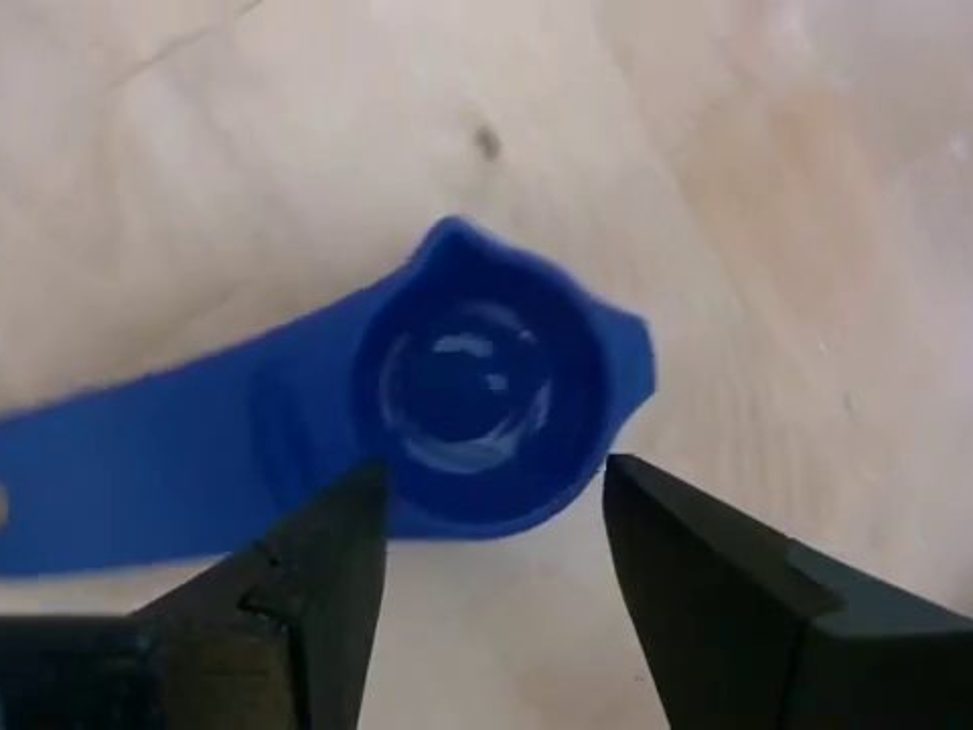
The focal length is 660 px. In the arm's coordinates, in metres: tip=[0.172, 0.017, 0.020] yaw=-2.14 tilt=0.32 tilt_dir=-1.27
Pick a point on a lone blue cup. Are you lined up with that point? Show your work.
Lone blue cup: pixel (487, 396)
Where the gripper would land: (469, 458)
Gap right in the image ≈ 0.004 m
Gap up in the image ≈ 0.011 m
Image right, in the arm's axes = (cos(yaw), sin(yaw)) = (cos(-2.14), sin(-2.14)) = (-0.539, -0.842)
Image up, in the arm's axes = (-sin(yaw), cos(yaw)) = (0.842, -0.539)
Move = gap right × image right + gap up × image up = 0.004 × (-0.539, -0.842) + 0.011 × (0.842, -0.539) = (0.007, -0.009) m
New position = tip + move = (0.172, 0.017) + (0.007, -0.009) = (0.179, 0.008) m
Length of the move = √(0.007² + (-0.009)²) = 0.011 m
Lined up (within 0.02 m)? 0.011 < 0.02, so yes
